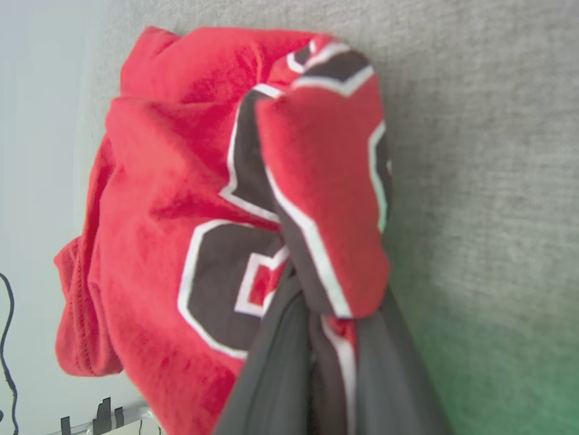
What's the distance from my viewpoint to pixel (566,172)? In millimeters, please. Answer: 58 mm
Hey, which is nearer the camera, pixel (111,256) or pixel (110,6)? Answer: pixel (111,256)
Which one is more distant from the lens: pixel (560,109) or pixel (412,168)? Answer: pixel (412,168)
how far away is pixel (446,36) from the camera in this shot
In millimeters, please. Answer: 74 mm
Is distance camera to pixel (488,61) smaller than 48 mm? (Y/N) Answer: N
Please estimate how far pixel (560,109) lies from pixel (110,6). In millimeters, please. Answer: 392 mm
